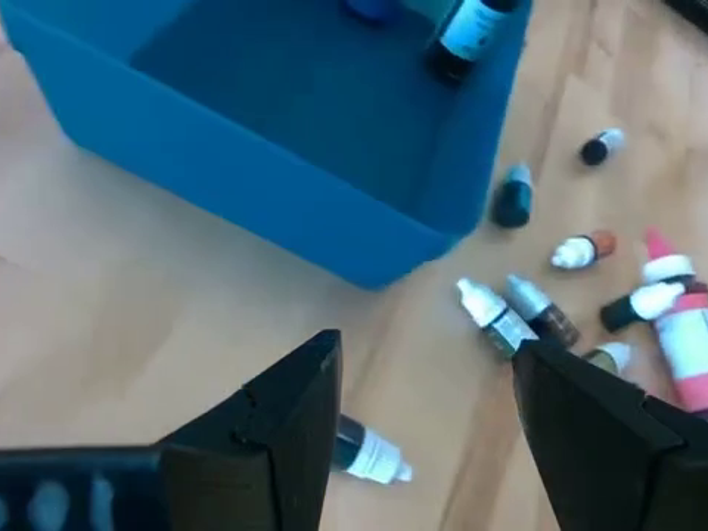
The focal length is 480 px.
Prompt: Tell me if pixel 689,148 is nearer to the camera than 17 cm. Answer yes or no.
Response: No

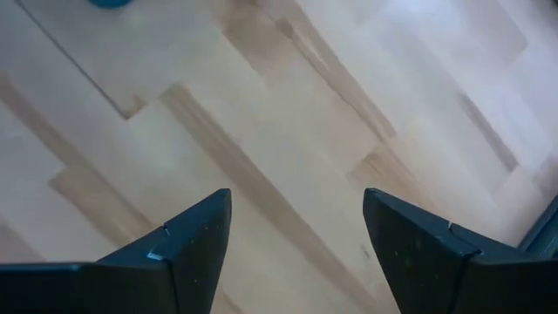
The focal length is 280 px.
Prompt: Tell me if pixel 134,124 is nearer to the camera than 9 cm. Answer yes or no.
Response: No

